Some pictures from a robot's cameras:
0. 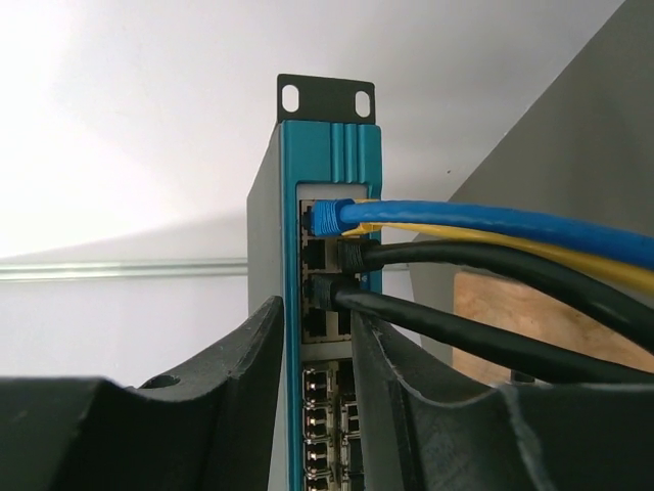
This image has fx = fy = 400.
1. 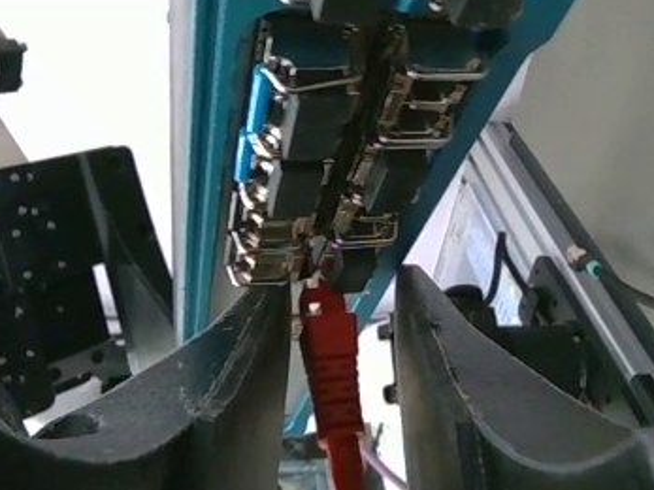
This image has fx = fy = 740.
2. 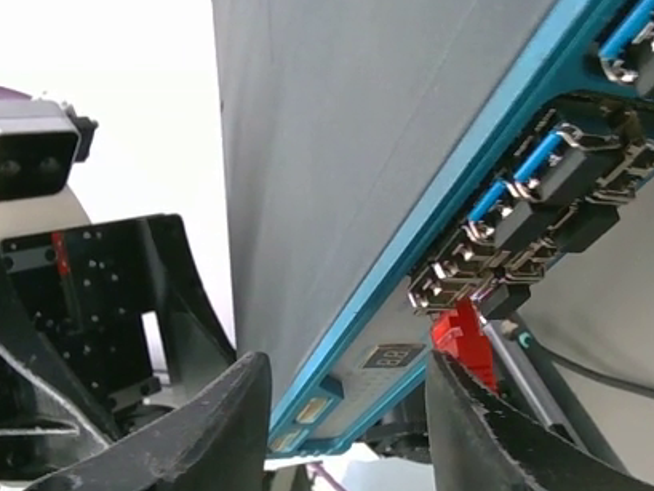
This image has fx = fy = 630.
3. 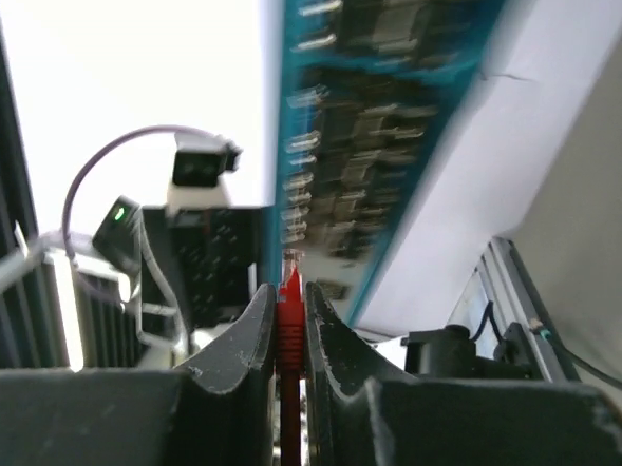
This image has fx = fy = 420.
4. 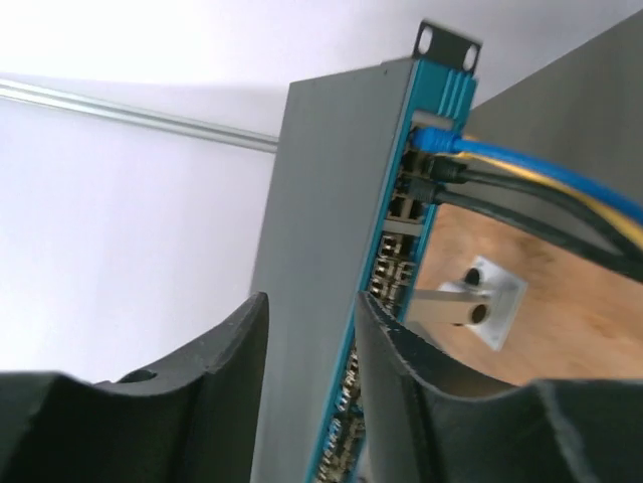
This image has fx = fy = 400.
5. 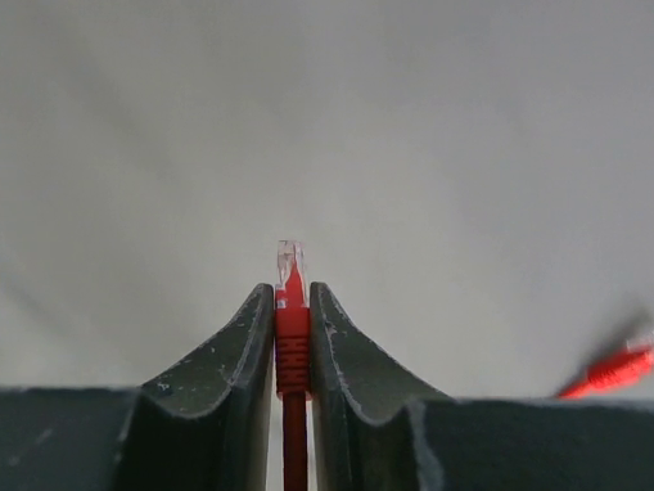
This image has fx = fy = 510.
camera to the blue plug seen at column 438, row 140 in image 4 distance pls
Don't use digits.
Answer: Two hundred nine millimetres
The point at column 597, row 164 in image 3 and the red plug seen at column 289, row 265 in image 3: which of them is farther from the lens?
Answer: The point at column 597, row 164 in image 3
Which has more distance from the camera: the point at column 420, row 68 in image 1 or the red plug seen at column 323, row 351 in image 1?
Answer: The red plug seen at column 323, row 351 in image 1
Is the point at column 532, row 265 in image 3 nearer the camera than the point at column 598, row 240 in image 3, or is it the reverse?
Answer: The point at column 598, row 240 in image 3
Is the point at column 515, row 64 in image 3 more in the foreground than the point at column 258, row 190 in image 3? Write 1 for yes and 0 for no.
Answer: 1
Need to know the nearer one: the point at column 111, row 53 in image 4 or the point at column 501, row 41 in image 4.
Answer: The point at column 501, row 41 in image 4
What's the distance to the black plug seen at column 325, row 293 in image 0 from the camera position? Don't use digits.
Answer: One hundred forty millimetres
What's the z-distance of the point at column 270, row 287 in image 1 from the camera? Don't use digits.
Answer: One hundred twenty-eight millimetres
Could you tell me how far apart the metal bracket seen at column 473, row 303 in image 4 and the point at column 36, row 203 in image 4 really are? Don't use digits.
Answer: Seven hundred seventy-seven millimetres
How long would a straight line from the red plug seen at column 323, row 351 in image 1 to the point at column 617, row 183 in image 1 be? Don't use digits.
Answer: Four hundred fifty-one millimetres
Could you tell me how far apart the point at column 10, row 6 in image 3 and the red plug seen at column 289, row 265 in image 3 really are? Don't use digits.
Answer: Eight hundred thirty-two millimetres
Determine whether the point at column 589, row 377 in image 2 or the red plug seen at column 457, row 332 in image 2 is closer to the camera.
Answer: The red plug seen at column 457, row 332 in image 2
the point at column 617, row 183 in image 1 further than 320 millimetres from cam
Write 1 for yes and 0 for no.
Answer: 1
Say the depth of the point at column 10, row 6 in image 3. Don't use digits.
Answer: Six hundred eighty-one millimetres
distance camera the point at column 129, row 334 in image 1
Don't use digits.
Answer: Three hundred twenty-two millimetres
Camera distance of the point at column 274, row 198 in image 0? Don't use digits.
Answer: One hundred seventy-six millimetres
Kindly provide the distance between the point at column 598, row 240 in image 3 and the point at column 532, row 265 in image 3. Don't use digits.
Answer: One hundred thirty-five millimetres
